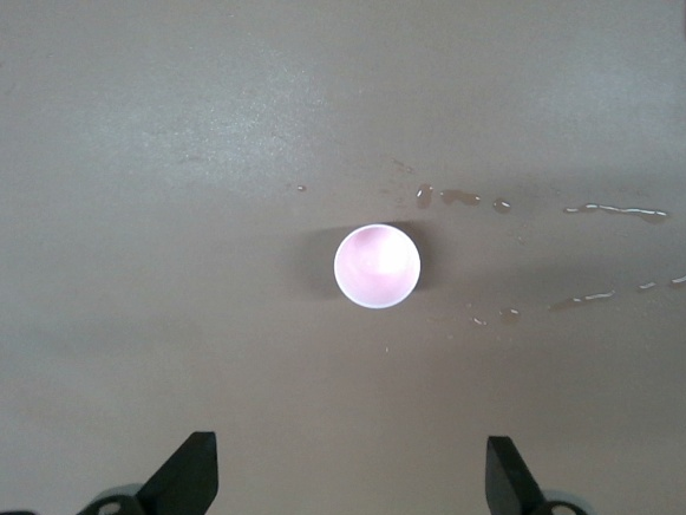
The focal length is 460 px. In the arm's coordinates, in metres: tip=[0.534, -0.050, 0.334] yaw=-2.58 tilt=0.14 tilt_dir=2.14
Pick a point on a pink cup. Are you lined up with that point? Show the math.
Pink cup: at (376, 265)
Spot straight below the gripper: (371, 276)
Gap right in the picture ≈ 0.005 m
Gap up in the picture ≈ 0.010 m
Picture right, in the arm's axes = (cos(yaw), sin(yaw)) = (cos(-2.58), sin(-2.58)) = (-0.846, -0.533)
Picture up, in the arm's axes = (-sin(yaw), cos(yaw)) = (0.533, -0.846)
Move = gap right × picture right + gap up × picture up = 0.005 × (-0.846, -0.533) + 0.010 × (0.533, -0.846) = (0.001, -0.011) m
New position = tip + move = (0.534, -0.050) + (0.001, -0.011) = (0.535, -0.061) m
Length of the move = √(0.001² + (-0.011)²) = 0.011 m
Lined up (within 0.02 m)? 0.011 < 0.02, so yes
